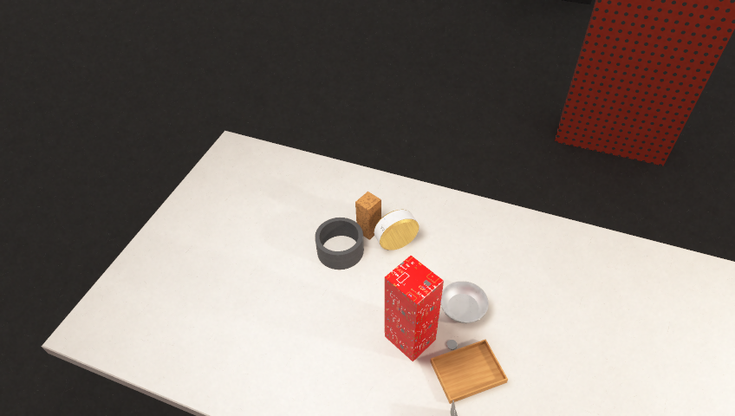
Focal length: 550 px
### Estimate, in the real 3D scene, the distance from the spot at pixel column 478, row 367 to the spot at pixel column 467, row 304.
12.3 centimetres

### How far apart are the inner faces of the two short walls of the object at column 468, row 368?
9.9 centimetres

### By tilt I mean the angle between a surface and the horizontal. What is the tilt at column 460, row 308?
0°

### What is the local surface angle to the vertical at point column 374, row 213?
0°

